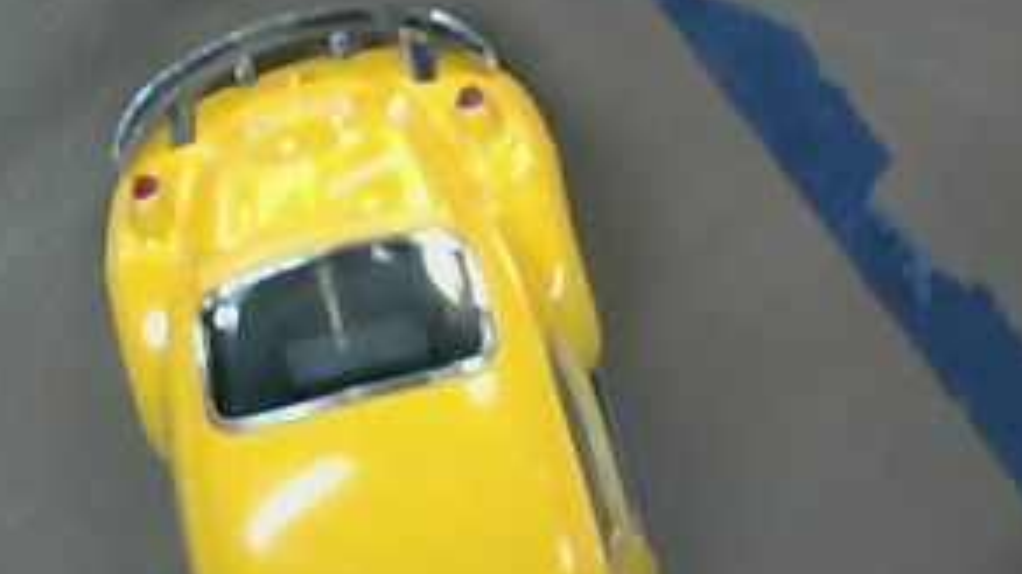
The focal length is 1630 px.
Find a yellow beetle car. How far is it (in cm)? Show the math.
Pixel: (358, 323)
Endpoints: (189, 557), (609, 447)
Size in the image = √((609 − 189)² + (557 − 447)²) = 434 px
Physical size ≈ 4.1 cm
Distance from the camera = focal length × physical size / size in the image = 1630 × 4.1 / 434 = 15.4 cm
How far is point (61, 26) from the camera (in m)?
0.183
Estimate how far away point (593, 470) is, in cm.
15.4
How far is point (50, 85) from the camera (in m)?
0.183
